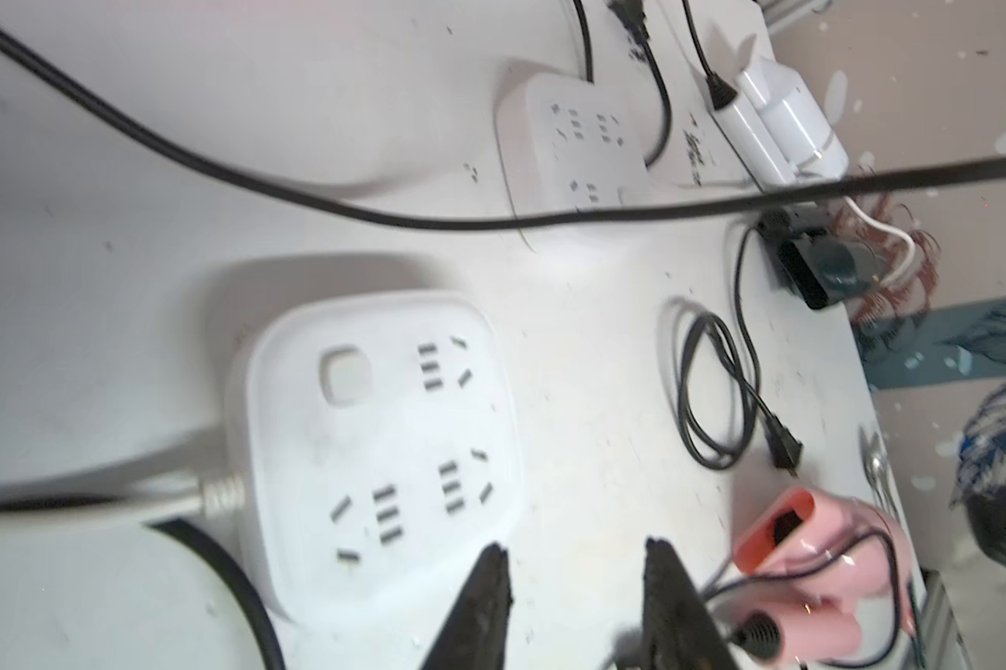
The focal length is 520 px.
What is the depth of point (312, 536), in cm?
15.7
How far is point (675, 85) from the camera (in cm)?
46.7
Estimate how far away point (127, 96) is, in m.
0.175
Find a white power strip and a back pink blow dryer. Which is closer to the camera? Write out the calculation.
White power strip: at (570, 144), depth ~ 29.0 cm
Back pink blow dryer: at (798, 623), depth ~ 33.9 cm
Compare the depths: 29.0 < 33.9
Closer to the camera: white power strip
